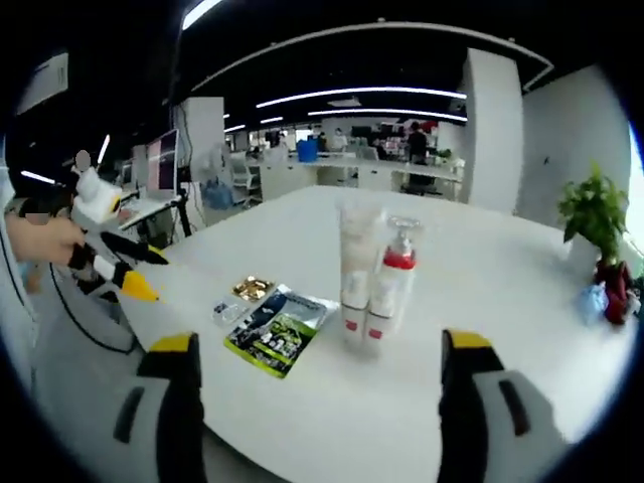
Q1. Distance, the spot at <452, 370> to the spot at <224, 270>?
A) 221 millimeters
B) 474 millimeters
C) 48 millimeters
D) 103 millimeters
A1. B)

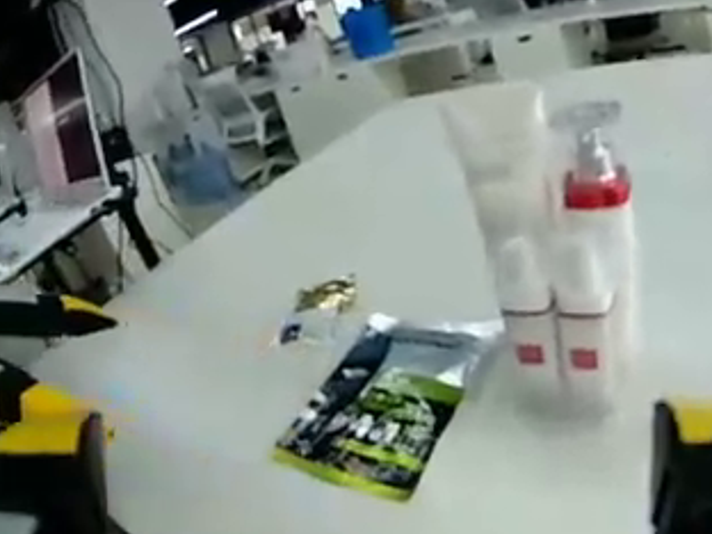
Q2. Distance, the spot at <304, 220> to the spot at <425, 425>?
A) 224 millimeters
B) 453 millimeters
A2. B)

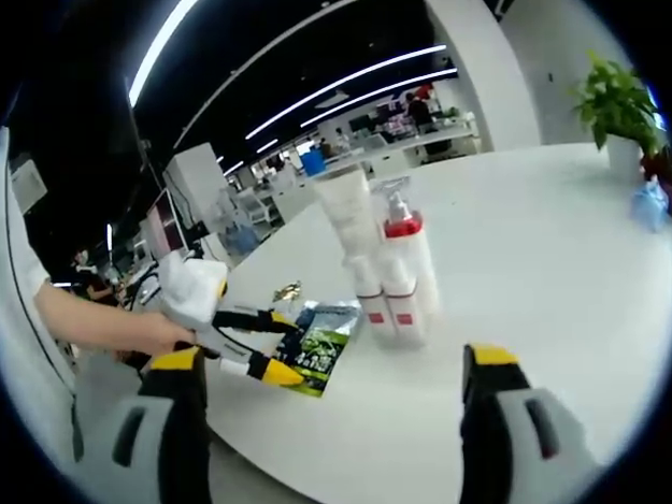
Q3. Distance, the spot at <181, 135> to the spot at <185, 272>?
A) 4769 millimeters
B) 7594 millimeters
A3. A)

